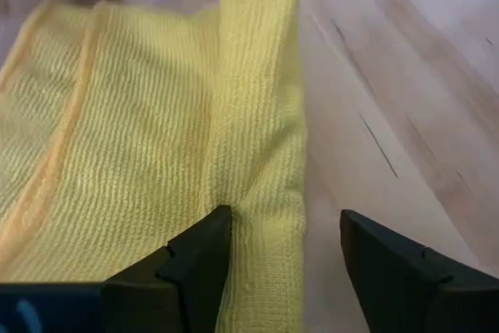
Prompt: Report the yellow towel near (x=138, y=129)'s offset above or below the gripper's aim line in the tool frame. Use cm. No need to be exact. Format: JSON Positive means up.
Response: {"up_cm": 3}

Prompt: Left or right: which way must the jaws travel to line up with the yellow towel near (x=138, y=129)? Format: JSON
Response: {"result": "left"}

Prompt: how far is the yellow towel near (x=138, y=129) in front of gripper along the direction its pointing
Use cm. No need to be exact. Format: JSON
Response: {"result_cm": 3}

